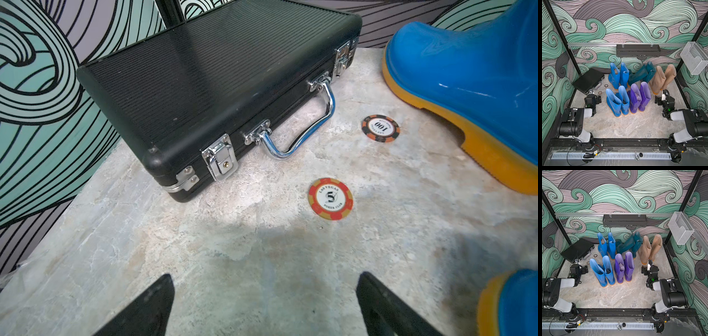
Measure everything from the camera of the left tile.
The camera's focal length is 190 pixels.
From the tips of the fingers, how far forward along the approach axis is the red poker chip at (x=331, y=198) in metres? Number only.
0.087

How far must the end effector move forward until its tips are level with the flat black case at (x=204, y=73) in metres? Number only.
0.152

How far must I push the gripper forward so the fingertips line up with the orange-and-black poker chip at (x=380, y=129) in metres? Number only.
0.157

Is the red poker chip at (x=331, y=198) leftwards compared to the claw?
No.

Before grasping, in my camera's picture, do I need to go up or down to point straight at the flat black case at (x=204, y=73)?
up

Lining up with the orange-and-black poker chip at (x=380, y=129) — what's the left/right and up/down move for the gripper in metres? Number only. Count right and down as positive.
[+0.135, -0.030]

